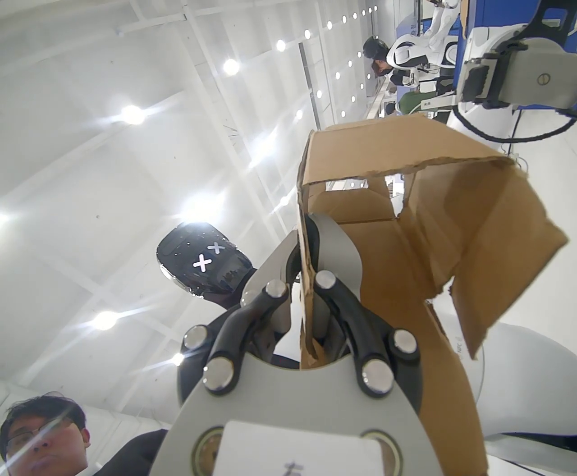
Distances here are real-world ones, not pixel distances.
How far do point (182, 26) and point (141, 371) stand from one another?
586.2cm

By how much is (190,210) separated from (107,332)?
7.751 ft

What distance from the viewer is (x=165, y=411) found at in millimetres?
3921

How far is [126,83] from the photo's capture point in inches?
114.12

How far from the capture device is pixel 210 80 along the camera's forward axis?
12.120 ft

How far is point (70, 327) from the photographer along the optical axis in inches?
113.43

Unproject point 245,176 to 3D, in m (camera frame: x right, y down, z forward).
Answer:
(-1.005, -1.091, 4.340)

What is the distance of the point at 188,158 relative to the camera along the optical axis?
3.648 metres

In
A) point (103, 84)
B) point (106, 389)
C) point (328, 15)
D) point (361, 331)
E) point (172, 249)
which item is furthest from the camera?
point (328, 15)

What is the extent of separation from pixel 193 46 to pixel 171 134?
1536 mm

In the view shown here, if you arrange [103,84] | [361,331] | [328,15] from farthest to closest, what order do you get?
[328,15] → [103,84] → [361,331]

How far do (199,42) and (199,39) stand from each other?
1.58 inches

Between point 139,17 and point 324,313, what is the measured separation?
15.641ft

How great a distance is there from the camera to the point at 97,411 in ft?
10.306

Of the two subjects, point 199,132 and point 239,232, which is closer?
point 199,132

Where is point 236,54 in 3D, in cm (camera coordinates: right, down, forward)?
(-113.2, -331.2, 390.1)

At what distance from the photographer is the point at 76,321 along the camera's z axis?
292.9 centimetres

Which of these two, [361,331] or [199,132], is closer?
[361,331]

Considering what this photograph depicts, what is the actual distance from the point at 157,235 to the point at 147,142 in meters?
1.481

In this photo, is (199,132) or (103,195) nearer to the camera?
(103,195)

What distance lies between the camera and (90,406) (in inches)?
122.52

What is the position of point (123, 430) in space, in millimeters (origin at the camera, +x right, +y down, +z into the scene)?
(-3101, 3558, 3410)

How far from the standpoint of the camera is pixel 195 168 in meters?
3.747
